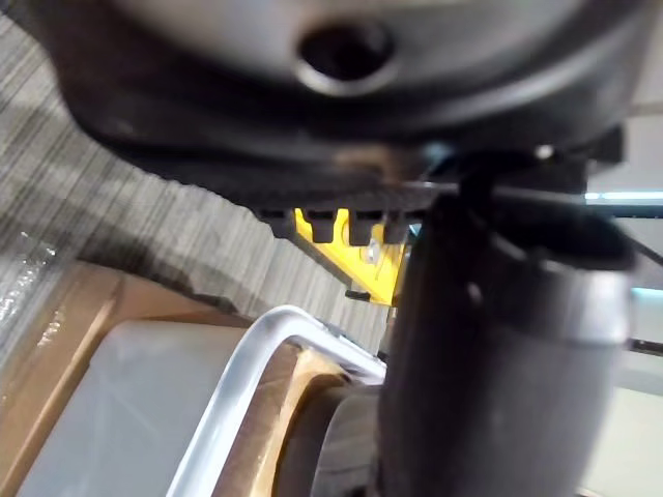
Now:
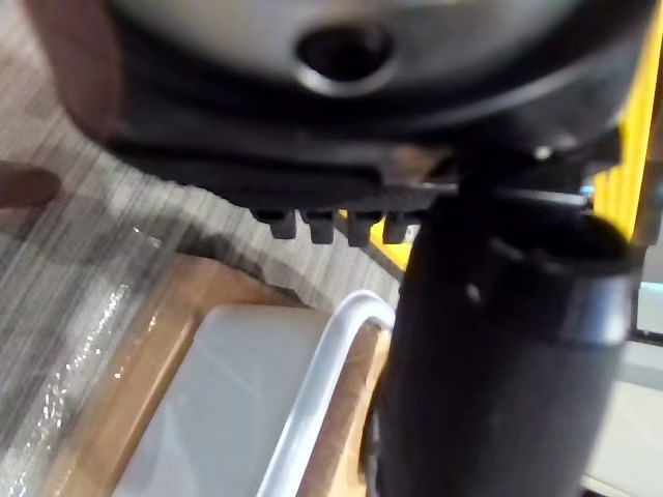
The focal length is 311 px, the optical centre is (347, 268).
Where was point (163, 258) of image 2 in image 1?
[59, 267]
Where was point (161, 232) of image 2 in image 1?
[56, 237]
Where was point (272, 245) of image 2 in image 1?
[203, 250]
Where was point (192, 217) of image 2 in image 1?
[98, 221]
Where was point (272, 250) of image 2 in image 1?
[203, 255]
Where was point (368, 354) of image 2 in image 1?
[285, 379]
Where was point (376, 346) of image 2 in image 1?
[295, 368]
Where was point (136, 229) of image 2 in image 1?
[24, 233]
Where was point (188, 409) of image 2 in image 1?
[75, 450]
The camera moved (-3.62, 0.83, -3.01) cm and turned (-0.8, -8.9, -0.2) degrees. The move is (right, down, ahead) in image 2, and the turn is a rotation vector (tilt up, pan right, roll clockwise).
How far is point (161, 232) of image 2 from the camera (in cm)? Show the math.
Same point in image 1: (56, 237)
Lens distortion: small
Without the rotation = (56, 237) rotated by (0.8, 8.9, 0.2) degrees = (135, 236)
Disparity in x = 135 - 161 = -26 px
Pixels from centre = 135 - 347 = -212 px
Depth = (focal length × move right - pixels from centre × move ahead) / disparity = (311 × (-3.62) - (-212) × (-3.01)) / (-26) = (-1125.82 - 638.12) / (-26) = -1763.94 / (-26) = 67.8 cm
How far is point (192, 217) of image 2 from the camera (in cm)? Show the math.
Same point in image 1: (98, 221)
Lens distortion: small
Without the rotation = (98, 221) rotated by (0.8, 8.9, 0.2) degrees = (169, 221)
Disparity in x = 169 - 192 = -23 px
Pixels from centre = 169 - 347 = -178 px
Depth = (focal length × move right - pixels from centre × move ahead) / disparity = (311 × (-3.62) - (-178) × (-3.01)) / (-23) = (-1125.82 - 535.78) / (-23) = -1661.6 / (-23) = 72.2 cm
